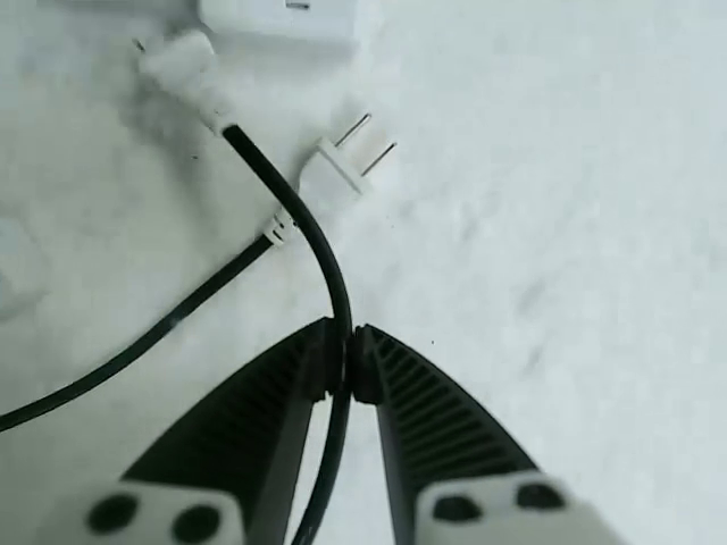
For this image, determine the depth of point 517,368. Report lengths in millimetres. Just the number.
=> 187
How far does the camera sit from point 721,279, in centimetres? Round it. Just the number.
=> 18
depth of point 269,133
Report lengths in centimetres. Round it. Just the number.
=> 18
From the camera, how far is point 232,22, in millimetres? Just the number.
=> 152
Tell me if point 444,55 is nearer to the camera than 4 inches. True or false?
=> False.
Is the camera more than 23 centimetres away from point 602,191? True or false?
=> False.
